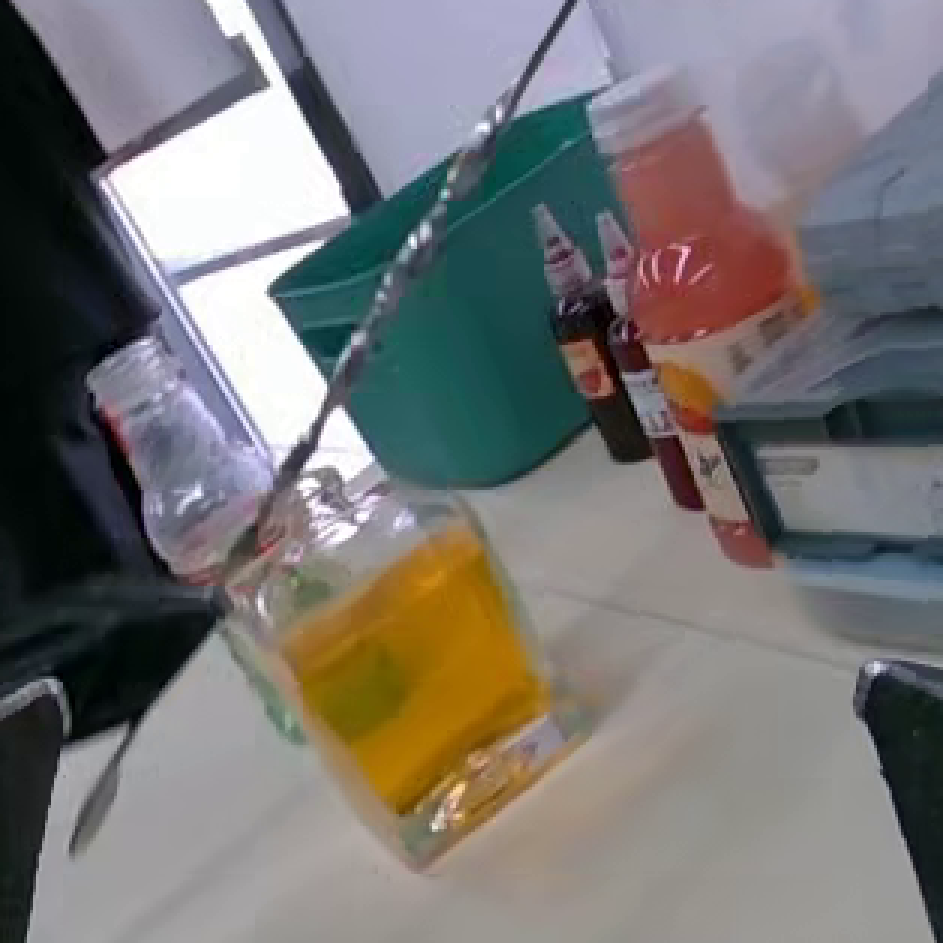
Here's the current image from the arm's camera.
<question>A hand reaching in from which edge of the photo is more likely to knock the white cap at (647, 106), right or left? Format: JSON</question>
<answer>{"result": "right"}</answer>
<question>To push the white cap at (647, 106) off the farther of the photo's left and right edges, which side of it do I poke, left or right? Format: JSON</question>
<answer>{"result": "right"}</answer>
